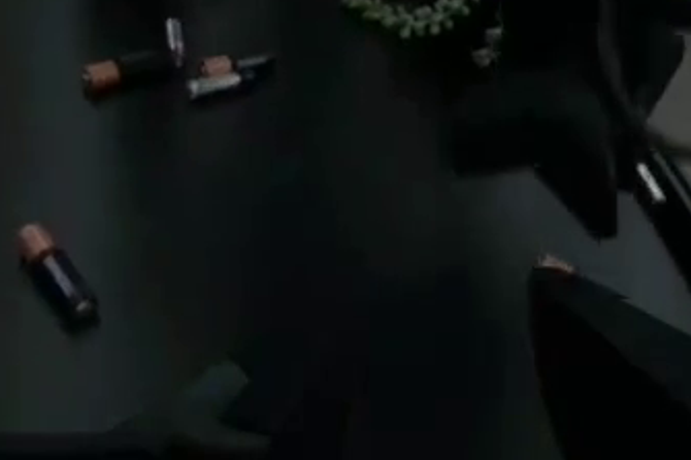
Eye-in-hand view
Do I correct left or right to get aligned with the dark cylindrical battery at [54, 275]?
To reach the dark cylindrical battery at [54, 275], the hand has to go left.

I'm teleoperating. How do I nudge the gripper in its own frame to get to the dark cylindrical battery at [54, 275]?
In the gripper's own frame, the offset from the fingertips to the dark cylindrical battery at [54, 275] is 14.4 cm to the left, 7.9 cm down and 15.0 cm forward.

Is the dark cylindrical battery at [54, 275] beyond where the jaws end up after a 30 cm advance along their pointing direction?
Nope.

